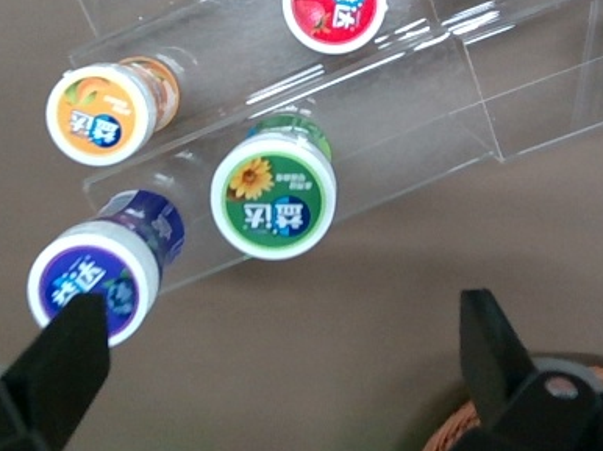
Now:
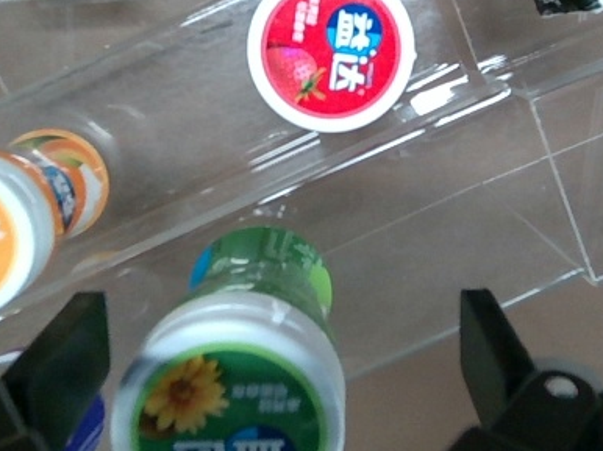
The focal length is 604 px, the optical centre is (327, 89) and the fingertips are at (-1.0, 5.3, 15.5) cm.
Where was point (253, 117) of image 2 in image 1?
[280, 52]
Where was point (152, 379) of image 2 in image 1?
[233, 170]
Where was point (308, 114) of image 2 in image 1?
[319, 42]
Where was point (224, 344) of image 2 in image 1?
[272, 152]
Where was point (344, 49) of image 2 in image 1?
[342, 2]
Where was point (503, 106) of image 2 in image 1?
[445, 43]
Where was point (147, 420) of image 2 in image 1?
[230, 191]
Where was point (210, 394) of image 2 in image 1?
[264, 178]
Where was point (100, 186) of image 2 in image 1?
[174, 97]
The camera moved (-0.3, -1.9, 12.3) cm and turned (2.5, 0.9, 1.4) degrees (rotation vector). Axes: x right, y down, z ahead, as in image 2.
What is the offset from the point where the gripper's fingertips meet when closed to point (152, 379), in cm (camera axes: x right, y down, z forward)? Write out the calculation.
Same point in image 1: (233, 170)
Lens distortion: small
Corrected for the turn = (233, 170) rotated by (-2.5, -0.9, -1.4) degrees = (225, 200)
Disparity in y = 200 - 379 = -179 px
Pixels from centre = 200 - 89 = 111 px
Depth = (focal length * move down - pixels from centre * move ahead) / disparity = (604 * (-1.9) - 111 * 12.3) / (-179) = (-1147.6 - 1365.3) / (-179) = -2512.9 / (-179) = 14.0 cm
Right of the camera = (x - centre x) * depth / focal length = (152 - 327) * 14.0 / 604 = -4.1 cm
Down from the camera = (y - centre y) * depth / focal length = (379 - 89) * 14.0 / 604 = 6.7 cm
Offset = (right, down, depth) - fingertips = (-4.1, 6.7, 14.0) - (-1.0, 5.3, 15.5) = (-3.1, 1.4, -1.5) cm
Between the fingers? maybe
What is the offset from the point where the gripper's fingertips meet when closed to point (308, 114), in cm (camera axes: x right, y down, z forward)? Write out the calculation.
Same point in image 1: (319, 42)
Lens distortion: small
Corrected for the turn = (319, 42) rotated by (-2.5, -0.9, -1.4) degrees = (309, 69)
Disparity in y = 69 - 114 = -45 px
Pixels from centre = 69 - 89 = -20 px
Depth = (focal length * move down - pixels from centre * move ahead) / disparity = (604 * (-1.9) - (-20) * 12.3) / (-45) = (-1147.6 - (-246)) / (-45) = -901.6 / (-45) = 20.0 cm
Right of the camera = (x - centre x) * depth / focal length = (308 - 327) * 20.0 / 604 = -0.6 cm
Down from the camera = (y - centre y) * depth / focal length = (114 - 89) * 20.0 / 604 = 0.8 cm
Offset = (right, down, depth) - fingertips = (-0.6, 0.8, 20.0) - (-1.0, 5.3, 15.5) = (0.4, -4.5, 4.5) cm
Between the fingers? no
